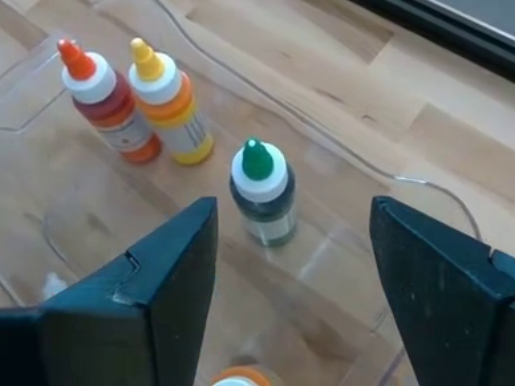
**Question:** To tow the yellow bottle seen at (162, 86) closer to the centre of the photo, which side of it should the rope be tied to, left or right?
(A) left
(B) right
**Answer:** (B) right

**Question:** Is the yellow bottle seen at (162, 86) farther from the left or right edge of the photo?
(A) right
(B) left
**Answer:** (A) right

